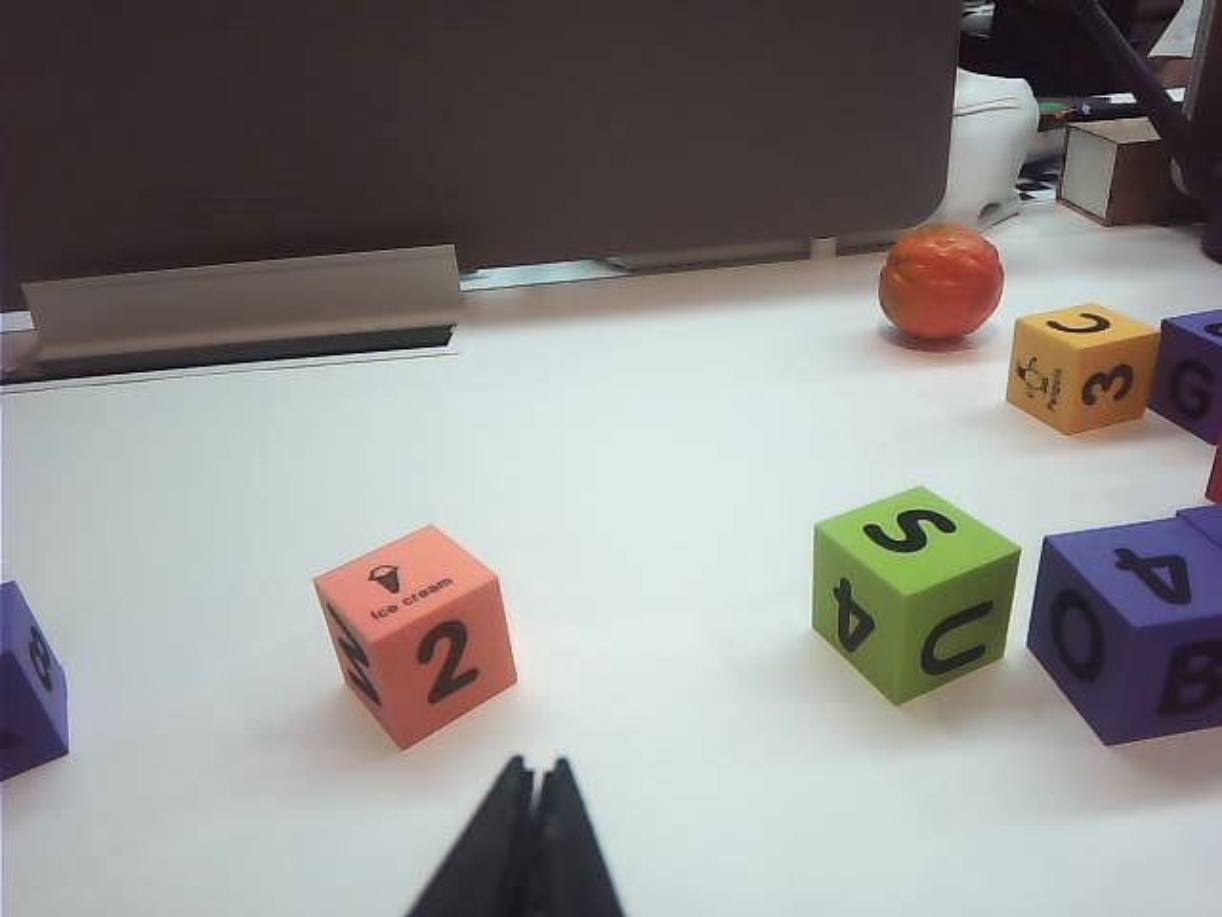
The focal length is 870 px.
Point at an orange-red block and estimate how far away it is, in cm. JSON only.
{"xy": [417, 637], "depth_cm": 29.8}
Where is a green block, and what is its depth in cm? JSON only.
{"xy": [911, 593], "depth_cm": 28.7}
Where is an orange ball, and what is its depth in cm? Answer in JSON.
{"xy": [940, 283], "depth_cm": 54.6}
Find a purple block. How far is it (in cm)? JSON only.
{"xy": [1135, 621], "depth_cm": 26.4}
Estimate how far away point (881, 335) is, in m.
0.608
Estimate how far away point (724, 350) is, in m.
0.608
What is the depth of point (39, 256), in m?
0.750
